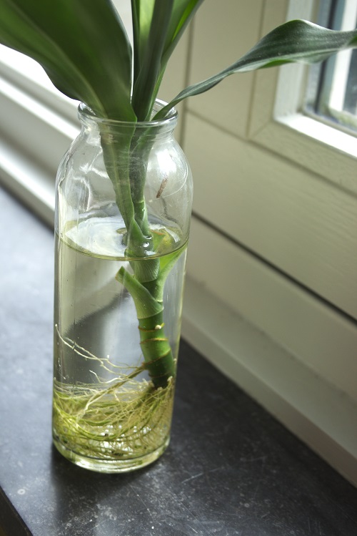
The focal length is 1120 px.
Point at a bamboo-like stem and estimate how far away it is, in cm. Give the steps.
Location: (139, 243)
Endpoints: (126, 127), (163, 385)
Size in the image = √((163 − 126)² + (385 − 127)²) = 261 px
Physical size ≈ 13.9 cm
Depth = focal length × physical size / size in the image = 1120 × 13.9 / 261 = 59.6 cm
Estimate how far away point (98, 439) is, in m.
0.638
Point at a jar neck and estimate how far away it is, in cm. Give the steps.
Location: (128, 125)
Endpoints: (81, 122), (176, 125)
Size in the image = √((176 − 81)² + (125 − 122)²) = 95 px
Physical size ≈ 4.9 cm
Depth = focal length × physical size / size in the image = 1120 × 4.9 / 95 = 57.8 cm
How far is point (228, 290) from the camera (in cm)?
77.9
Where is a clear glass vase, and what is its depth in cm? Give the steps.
Location: (118, 290)
Endpoints: (110, 470), (127, 124)
Size in the image = √((127 − 110)² + (470 − 124)²) = 346 px
Physical size ≈ 19.1 cm
Depth = focal length × physical size / size in the image = 1120 × 19.1 / 346 = 61.8 cm
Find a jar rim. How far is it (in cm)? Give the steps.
Location: (121, 123)
Endpoints: (78, 115), (176, 117)
Size in the image = √((176 − 78)² + (117 − 115)²) = 98 px
Physical size ≈ 5.0 cm
Depth = focal length × physical size / size in the image = 1120 × 5.0 / 98 = 57.1 cm
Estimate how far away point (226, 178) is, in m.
0.748
